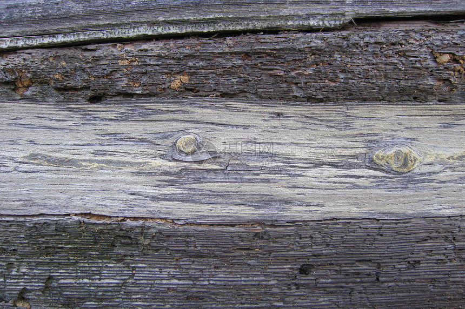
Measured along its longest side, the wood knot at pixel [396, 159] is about 0.063 m.
